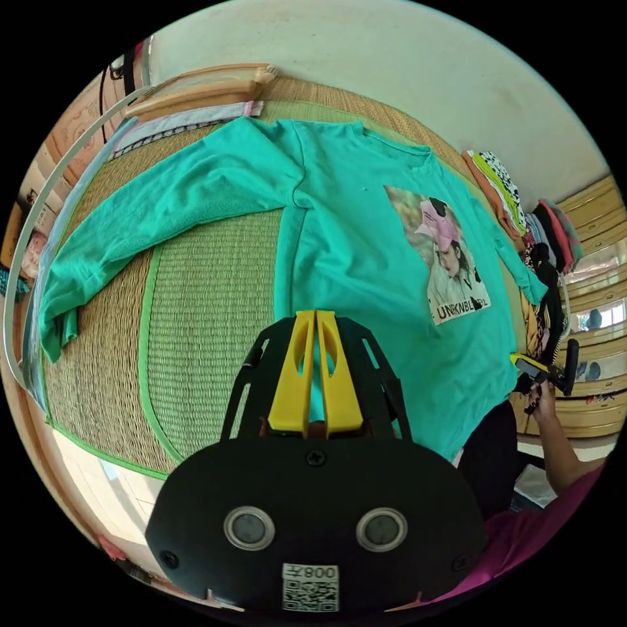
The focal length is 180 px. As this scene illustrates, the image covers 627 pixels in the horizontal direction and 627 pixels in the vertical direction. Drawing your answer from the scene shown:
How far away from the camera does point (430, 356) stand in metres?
0.230

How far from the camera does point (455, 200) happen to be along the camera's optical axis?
35.1 centimetres

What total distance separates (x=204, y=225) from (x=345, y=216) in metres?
0.184

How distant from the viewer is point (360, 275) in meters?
0.216

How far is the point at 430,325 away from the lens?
24.1 centimetres

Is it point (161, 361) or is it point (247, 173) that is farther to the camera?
point (247, 173)

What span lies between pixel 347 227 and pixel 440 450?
1.226 feet

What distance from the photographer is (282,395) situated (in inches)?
2.73

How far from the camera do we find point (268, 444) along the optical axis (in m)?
0.049

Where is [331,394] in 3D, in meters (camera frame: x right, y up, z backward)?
(0.007, -0.033, -0.070)

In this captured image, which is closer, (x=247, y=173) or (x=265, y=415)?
(x=265, y=415)

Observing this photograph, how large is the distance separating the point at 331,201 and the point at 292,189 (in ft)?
0.185

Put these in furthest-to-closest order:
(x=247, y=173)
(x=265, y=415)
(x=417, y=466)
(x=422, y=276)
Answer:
(x=422, y=276), (x=247, y=173), (x=265, y=415), (x=417, y=466)

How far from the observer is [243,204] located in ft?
0.647

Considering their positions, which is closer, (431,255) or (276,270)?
(276,270)

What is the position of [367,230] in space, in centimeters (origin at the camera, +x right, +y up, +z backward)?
(7.6, 11.9, -24.1)

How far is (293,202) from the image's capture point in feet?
0.647

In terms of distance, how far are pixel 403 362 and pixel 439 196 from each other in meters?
0.413

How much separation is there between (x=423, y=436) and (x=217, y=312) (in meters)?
0.318

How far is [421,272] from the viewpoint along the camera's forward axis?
0.846 feet

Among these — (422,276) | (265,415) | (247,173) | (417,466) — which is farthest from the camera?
(422,276)

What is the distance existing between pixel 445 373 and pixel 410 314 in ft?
0.391

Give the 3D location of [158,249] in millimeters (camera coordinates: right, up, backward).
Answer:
(-189, 80, -170)
